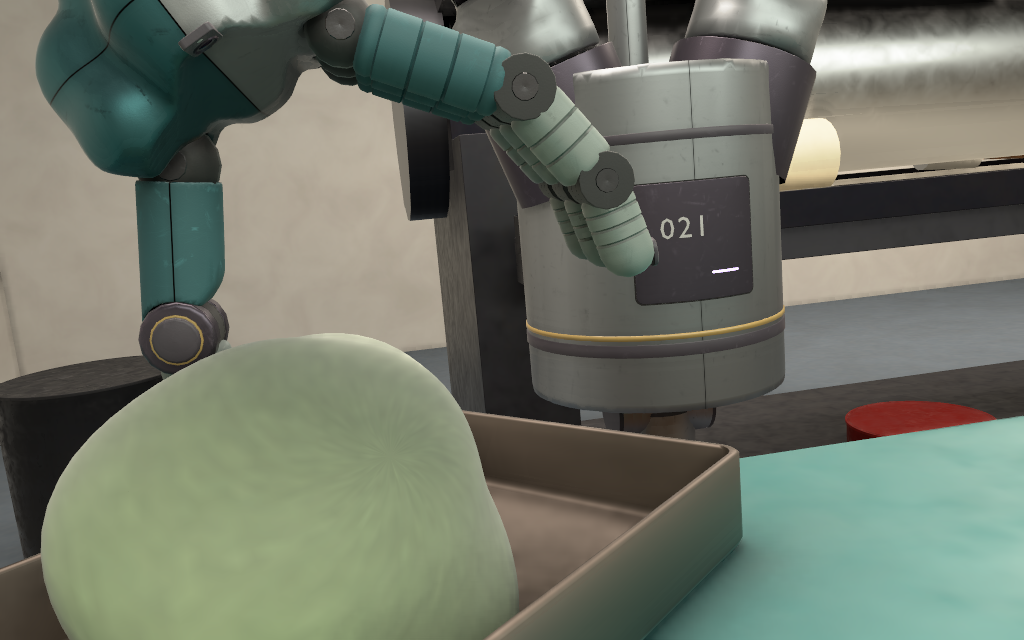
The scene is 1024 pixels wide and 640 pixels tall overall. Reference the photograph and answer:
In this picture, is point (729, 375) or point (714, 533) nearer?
point (714, 533)

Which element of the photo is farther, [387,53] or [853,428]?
[853,428]

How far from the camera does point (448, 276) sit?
2.36 meters

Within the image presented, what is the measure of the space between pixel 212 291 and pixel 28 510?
7.704 feet

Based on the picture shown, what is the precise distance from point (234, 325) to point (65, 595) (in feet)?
18.17

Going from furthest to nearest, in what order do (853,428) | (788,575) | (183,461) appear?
(853,428)
(788,575)
(183,461)

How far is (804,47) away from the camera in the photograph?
1011mm

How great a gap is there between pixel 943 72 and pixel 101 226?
16.068 feet

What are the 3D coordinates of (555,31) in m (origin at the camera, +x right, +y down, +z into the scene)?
(0.050, -0.335, 0.943)

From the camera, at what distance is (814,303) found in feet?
20.36

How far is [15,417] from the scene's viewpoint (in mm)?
2249

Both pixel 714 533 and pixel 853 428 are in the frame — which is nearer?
pixel 714 533

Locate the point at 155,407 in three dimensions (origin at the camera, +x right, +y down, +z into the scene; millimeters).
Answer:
(-134, 33, 306)

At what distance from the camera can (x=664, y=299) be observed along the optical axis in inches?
37.51

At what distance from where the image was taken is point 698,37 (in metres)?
1.01

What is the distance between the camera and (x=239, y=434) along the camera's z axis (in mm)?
300

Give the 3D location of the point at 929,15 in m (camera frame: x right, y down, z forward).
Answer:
(1.116, -0.814, 2.174)

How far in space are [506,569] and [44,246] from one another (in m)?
5.75

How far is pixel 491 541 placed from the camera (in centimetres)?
33.4

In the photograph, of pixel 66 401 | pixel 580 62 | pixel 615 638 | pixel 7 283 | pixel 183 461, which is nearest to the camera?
pixel 183 461

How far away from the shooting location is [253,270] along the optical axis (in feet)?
17.92

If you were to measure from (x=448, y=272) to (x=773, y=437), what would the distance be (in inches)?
51.31

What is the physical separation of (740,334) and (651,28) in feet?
4.30
